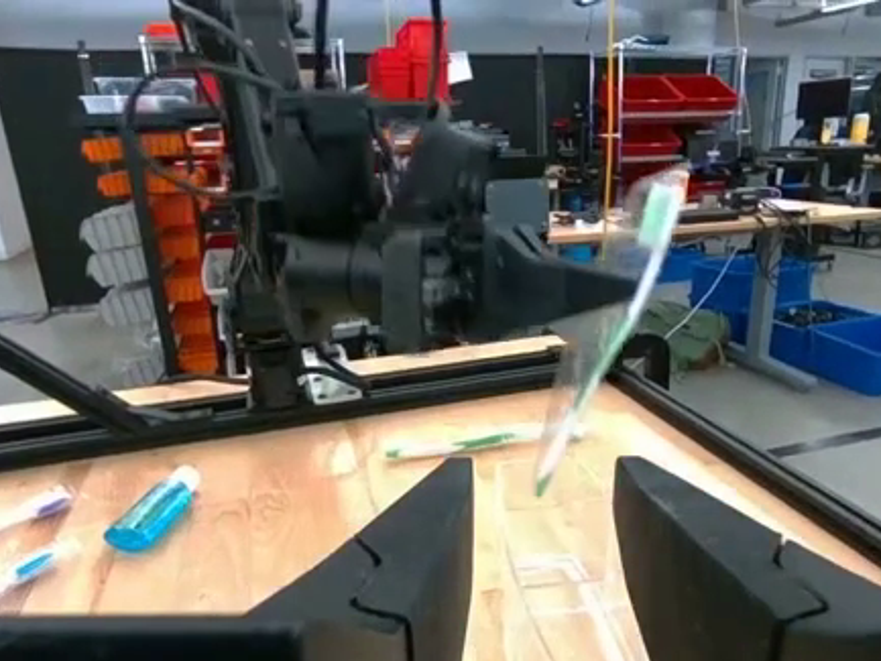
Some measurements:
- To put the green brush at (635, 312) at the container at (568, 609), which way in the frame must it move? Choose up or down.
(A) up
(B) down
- B
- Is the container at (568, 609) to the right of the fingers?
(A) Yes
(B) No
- A
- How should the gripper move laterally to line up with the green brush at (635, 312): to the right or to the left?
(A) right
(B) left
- A
